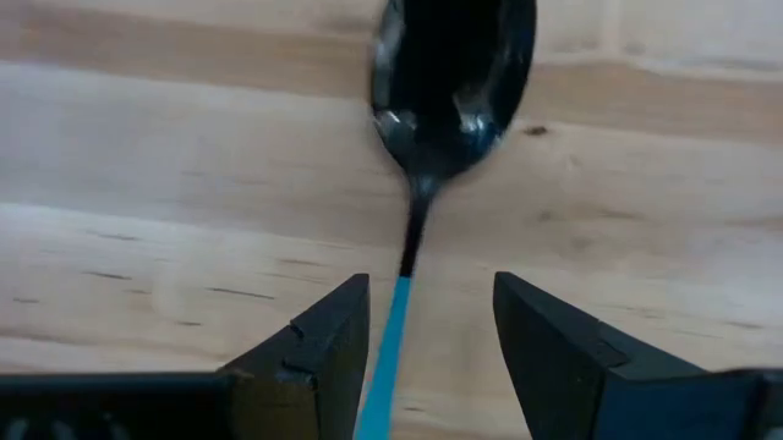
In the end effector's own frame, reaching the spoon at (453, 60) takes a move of 0.006 m right, 0.059 m up and 0.027 m forward.
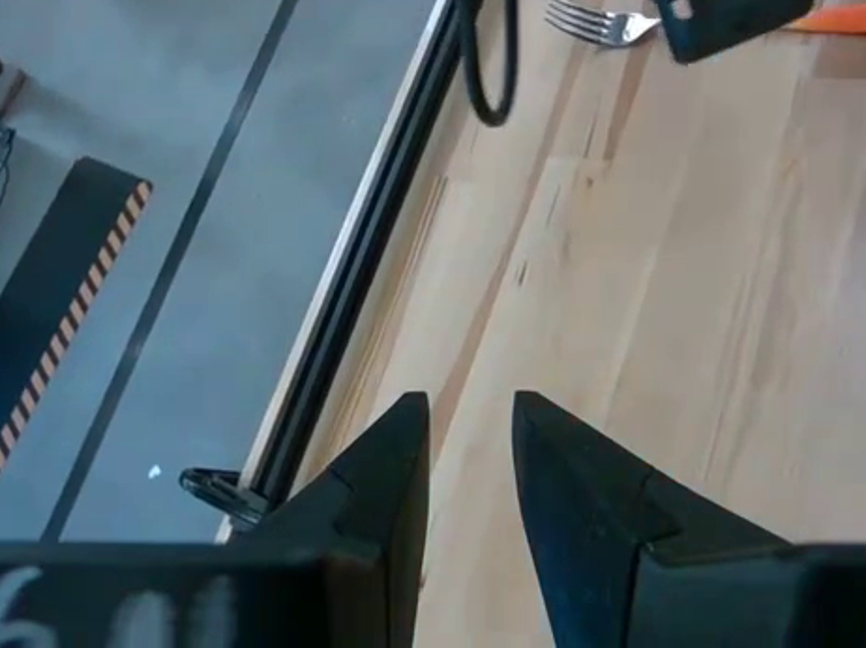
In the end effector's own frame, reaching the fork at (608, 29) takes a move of 0.117 m right, 0.100 m up and 0.363 m forward.
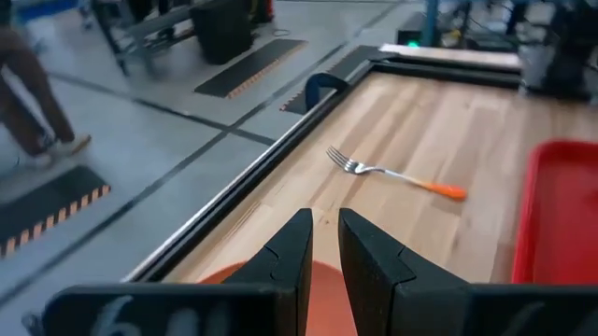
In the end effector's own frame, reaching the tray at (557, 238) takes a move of 0.281 m right, 0.133 m down and 0.198 m forward.
